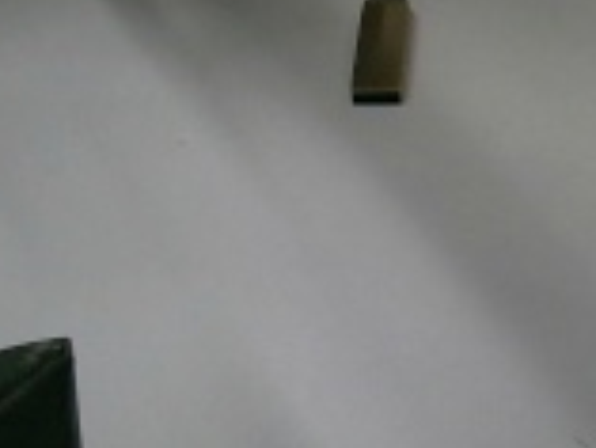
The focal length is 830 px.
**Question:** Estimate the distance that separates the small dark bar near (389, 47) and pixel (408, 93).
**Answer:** ~0.015 metres

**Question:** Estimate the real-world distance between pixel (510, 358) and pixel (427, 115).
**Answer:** Somewhere around 0.068 metres.

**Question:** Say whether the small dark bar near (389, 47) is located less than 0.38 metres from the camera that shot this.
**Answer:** Yes

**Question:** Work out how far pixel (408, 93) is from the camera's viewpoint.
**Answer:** 0.202 metres.

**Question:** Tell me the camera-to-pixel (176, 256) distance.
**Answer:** Somewhere near 0.183 metres.

